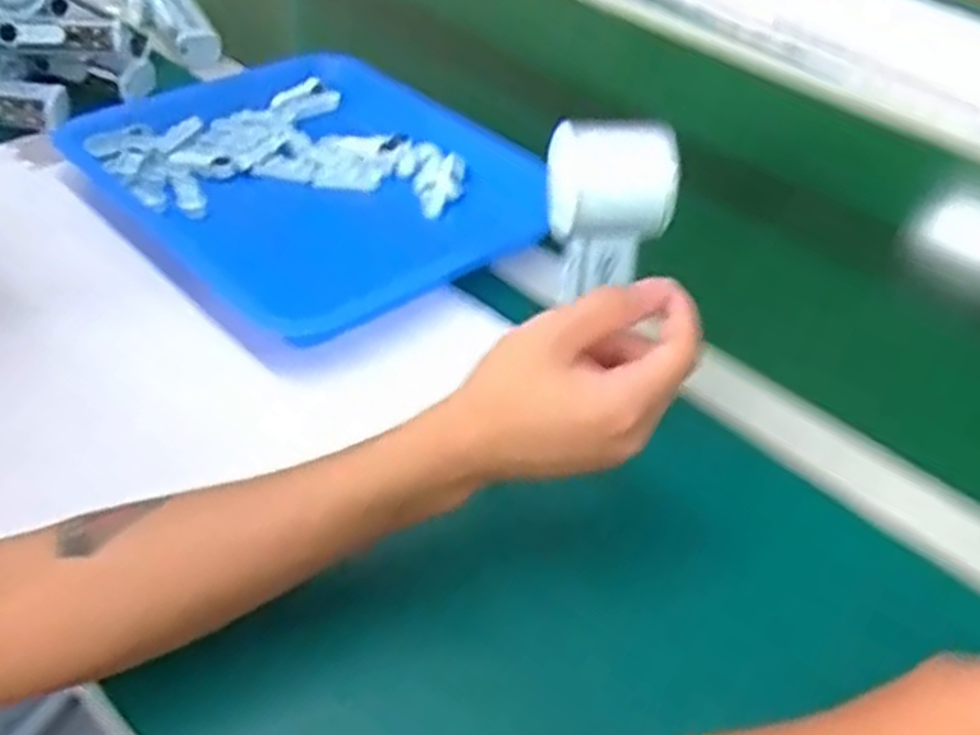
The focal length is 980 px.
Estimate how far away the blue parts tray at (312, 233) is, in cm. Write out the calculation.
Edge pixels: (52, 135), (546, 233)
Real span ~ 39.3 cm
Span in the image = sqrt((546 - 52)**2 + (233 - 135)**2) = 504 px
Distance = focal length * real span / span in the image = 980 * 39.3 / 504 = 76.4 cm
